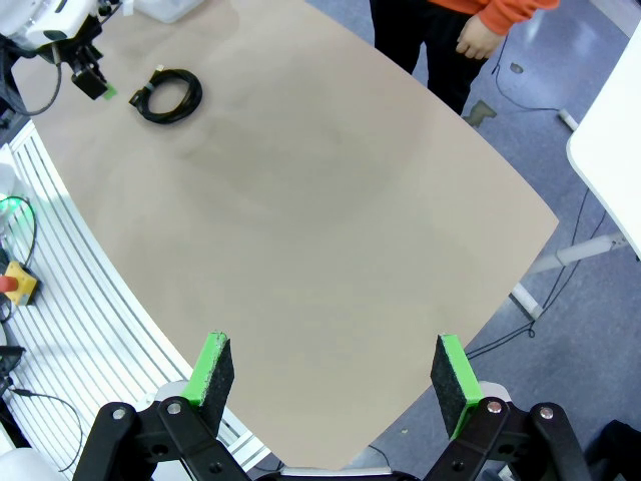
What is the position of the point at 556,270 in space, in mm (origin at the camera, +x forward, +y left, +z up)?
(1436, -1092, -94)

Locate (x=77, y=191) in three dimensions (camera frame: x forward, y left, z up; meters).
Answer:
(0.547, 0.443, 0.105)

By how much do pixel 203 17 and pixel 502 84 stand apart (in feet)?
5.310

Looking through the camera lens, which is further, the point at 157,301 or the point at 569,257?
the point at 569,257

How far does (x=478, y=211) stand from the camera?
1.781ft

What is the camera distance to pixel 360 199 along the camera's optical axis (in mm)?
545

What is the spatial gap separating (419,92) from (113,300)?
714mm

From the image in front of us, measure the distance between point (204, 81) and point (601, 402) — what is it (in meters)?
2.065

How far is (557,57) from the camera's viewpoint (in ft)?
5.472

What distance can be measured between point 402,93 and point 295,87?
185 mm

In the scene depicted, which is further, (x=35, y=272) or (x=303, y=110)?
(x=35, y=272)

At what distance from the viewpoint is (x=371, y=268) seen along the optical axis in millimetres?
526

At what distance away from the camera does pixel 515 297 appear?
140.1 centimetres

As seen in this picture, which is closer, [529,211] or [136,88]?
[529,211]

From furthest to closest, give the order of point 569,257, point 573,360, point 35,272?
point 573,360 > point 569,257 > point 35,272

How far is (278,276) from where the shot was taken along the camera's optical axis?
523mm

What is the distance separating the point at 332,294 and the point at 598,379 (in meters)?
1.675

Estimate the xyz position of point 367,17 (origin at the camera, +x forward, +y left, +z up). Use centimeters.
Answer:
(168.6, -24.9, 127.0)

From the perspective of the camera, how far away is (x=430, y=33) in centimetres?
83.2

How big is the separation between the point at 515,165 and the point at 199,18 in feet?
4.924

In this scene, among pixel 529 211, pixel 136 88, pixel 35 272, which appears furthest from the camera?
pixel 35 272

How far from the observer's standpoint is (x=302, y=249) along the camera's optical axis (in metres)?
0.530

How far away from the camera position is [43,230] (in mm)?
684
